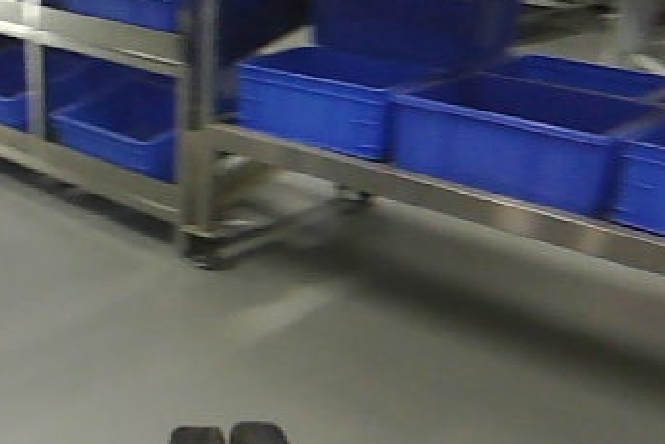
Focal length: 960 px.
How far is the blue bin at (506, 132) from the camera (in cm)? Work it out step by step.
True size ≈ 48.4 cm
Opposite edges: (394, 104), (616, 160)
Size in the image = √((616 - 394)² + (160 - 104)²) = 229 px
Depth = focal length · true size / size in the image = 960 · 48.4 / 229 = 202.9 cm
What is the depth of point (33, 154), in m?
3.023
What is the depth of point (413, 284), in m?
2.495
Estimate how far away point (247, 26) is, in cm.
247.8
